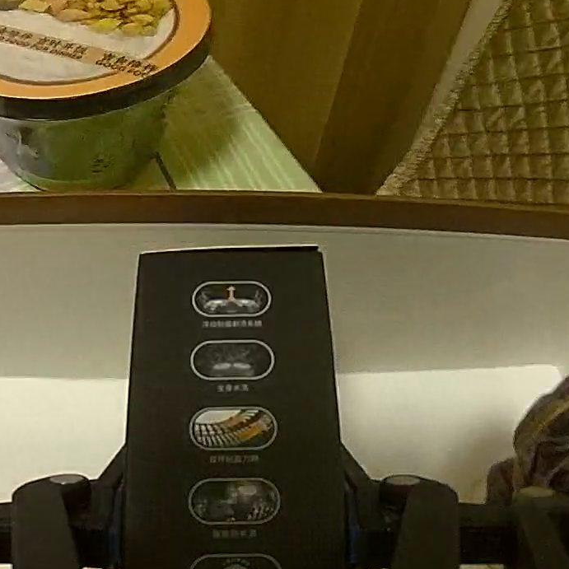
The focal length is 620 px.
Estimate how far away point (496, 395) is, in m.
0.269
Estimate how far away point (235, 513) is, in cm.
10.4
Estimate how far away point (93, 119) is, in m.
0.237
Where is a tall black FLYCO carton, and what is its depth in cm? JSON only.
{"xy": [235, 431], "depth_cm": 11.3}
